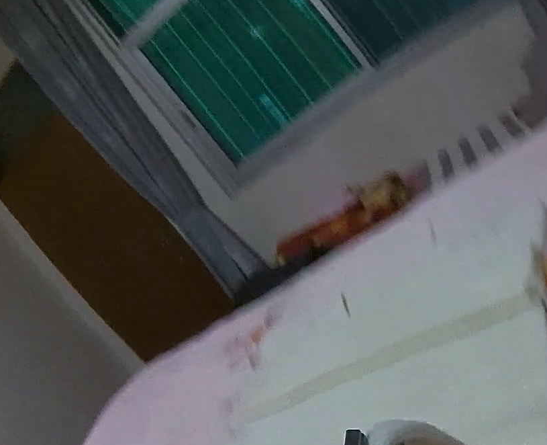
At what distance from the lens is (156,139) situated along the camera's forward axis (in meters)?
2.37

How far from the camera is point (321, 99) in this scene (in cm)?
223.6

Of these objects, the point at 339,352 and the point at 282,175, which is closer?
the point at 339,352

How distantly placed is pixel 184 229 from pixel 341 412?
6.632 feet

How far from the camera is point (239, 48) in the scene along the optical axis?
225.6 centimetres

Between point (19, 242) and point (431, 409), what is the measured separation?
3.02 metres

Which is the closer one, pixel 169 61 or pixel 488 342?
pixel 488 342

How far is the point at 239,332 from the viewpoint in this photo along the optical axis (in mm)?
876

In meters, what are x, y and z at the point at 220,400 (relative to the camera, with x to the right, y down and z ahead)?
(-0.083, 0.254, 0.695)

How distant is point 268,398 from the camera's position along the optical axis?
0.59 metres

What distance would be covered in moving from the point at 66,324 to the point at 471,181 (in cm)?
269.6

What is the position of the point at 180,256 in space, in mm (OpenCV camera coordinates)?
(-486, 163, 2568)

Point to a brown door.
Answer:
[92,234]

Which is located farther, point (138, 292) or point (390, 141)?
point (138, 292)

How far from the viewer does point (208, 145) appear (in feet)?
7.97

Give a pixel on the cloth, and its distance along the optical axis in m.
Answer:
(407,342), 0.469 m

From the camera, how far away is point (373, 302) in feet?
1.98

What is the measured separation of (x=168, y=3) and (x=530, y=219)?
2.21 metres

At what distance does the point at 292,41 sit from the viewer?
218.5cm
